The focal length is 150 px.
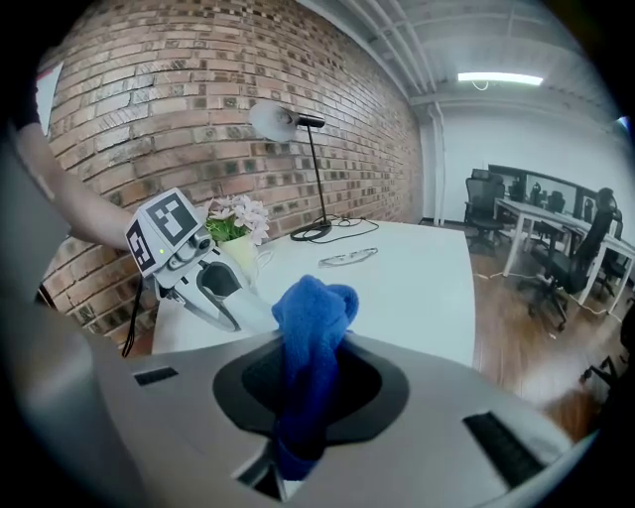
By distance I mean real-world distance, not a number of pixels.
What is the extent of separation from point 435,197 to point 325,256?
11.836 feet

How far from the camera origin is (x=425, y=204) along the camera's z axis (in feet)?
9.267

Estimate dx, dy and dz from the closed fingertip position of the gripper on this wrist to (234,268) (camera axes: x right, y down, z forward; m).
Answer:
(-0.123, -0.028, 0.114)

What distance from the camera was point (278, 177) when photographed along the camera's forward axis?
539mm

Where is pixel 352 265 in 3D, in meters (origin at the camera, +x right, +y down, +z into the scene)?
(0.081, 0.028, 0.322)

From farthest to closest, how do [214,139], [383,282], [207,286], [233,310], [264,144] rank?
[264,144]
[214,139]
[383,282]
[207,286]
[233,310]

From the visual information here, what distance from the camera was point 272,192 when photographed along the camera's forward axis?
1.769 feet

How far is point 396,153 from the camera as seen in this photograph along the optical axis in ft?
4.487

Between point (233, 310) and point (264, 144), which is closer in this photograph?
point (233, 310)

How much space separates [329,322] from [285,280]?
23.9 centimetres

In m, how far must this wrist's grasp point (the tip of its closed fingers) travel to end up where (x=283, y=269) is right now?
0.254

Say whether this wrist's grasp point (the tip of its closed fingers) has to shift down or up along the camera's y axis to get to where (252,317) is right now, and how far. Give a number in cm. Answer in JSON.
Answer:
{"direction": "down", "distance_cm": 3.3}

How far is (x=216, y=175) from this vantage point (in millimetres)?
387

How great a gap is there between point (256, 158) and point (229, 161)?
0.098 meters

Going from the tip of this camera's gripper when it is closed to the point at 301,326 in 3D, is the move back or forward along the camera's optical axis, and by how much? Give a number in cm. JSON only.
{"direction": "back", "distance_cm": 3.4}

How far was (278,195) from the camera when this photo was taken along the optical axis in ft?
1.834

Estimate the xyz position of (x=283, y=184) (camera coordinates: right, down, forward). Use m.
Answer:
(-0.131, -0.277, 0.563)

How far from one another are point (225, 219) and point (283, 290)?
0.855 feet

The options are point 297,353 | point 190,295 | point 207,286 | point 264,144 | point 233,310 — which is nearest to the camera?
point 297,353

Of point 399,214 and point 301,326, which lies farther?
point 399,214

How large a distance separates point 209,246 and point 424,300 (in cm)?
32.6

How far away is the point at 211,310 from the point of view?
0.529 feet

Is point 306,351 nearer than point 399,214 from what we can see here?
Yes

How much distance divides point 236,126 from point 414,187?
266.1 cm

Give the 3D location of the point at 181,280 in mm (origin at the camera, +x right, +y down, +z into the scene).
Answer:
(-165, 34, 144)

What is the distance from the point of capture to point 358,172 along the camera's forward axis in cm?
90.8

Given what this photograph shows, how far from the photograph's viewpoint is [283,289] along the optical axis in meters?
0.276
